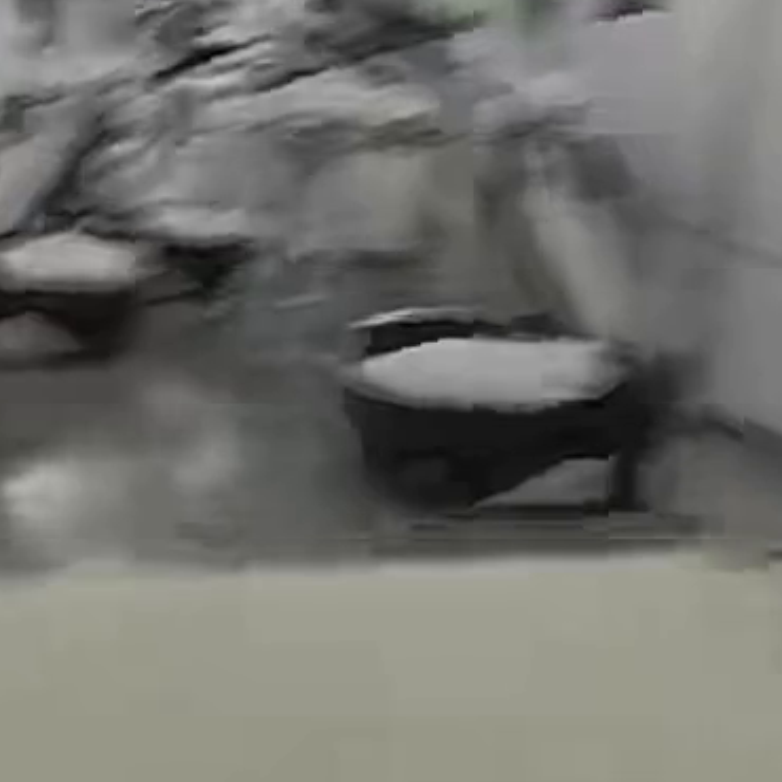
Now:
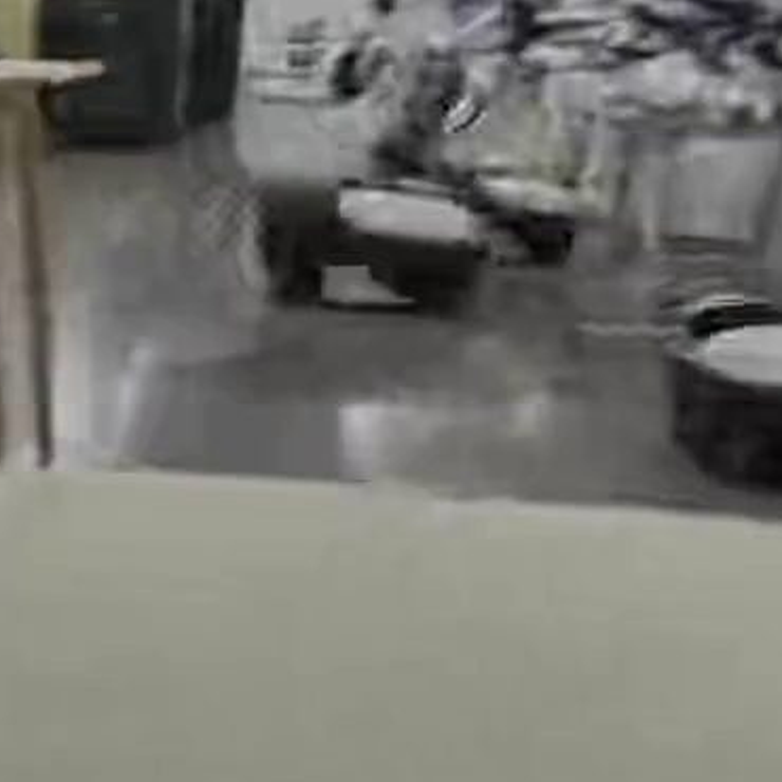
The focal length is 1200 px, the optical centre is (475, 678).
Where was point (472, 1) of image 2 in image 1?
[131, 30]
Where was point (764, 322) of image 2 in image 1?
[437, 335]
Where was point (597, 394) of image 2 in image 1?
[273, 427]
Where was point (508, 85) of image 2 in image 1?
[171, 115]
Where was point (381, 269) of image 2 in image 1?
[50, 318]
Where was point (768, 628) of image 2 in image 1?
[431, 682]
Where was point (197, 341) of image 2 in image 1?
out of view
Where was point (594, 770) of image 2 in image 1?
out of view
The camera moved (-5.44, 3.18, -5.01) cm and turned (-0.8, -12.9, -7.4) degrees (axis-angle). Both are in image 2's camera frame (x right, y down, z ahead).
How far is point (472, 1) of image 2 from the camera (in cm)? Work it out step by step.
Same point in image 1: (131, 30)
Lens distortion: too large to triangulate
Estimated depth ≈ 332.0 cm
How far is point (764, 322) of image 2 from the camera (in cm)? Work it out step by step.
Same point in image 1: (437, 335)
Lens distortion: too large to triangulate
Estimated depth ≈ 250.4 cm
